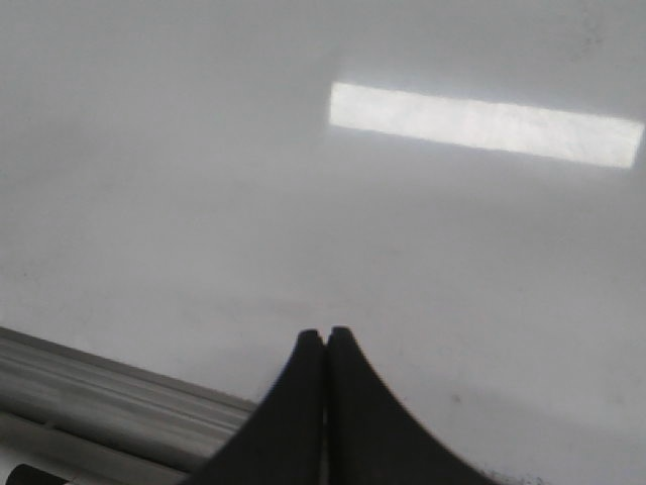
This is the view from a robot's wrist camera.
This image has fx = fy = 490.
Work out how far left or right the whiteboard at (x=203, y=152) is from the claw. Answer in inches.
2.0in left

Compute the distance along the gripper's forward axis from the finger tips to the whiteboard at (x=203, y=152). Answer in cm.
About 10.7cm

